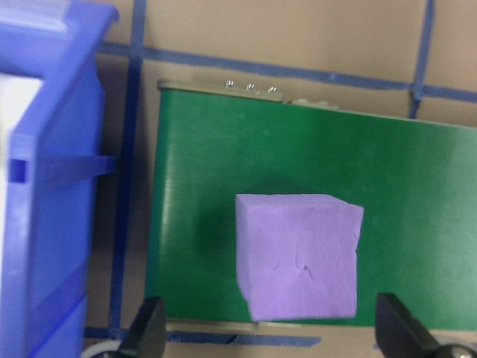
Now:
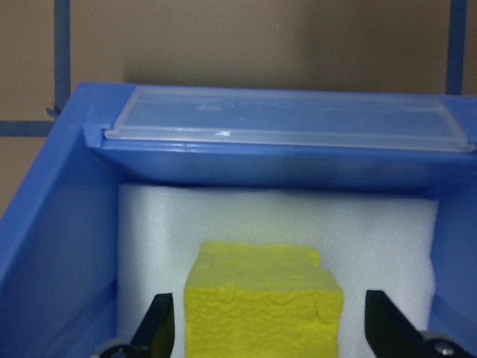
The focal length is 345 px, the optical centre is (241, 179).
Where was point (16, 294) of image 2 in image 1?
out of view
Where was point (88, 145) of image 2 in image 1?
out of view
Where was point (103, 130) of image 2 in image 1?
out of view
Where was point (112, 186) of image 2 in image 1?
out of view
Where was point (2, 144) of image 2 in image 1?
out of view
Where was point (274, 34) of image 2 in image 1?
out of view
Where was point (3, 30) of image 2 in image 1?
out of view
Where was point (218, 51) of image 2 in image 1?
out of view
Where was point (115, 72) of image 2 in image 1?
out of view
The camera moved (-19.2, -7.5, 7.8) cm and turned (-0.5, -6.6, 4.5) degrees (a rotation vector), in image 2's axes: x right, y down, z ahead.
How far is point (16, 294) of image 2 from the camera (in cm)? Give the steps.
Match in image 1: out of view, so can't triangulate
Depth ≈ 11.0 cm
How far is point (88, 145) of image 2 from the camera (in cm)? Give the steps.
Match in image 1: out of view, so can't triangulate
Depth ≈ 14.8 cm
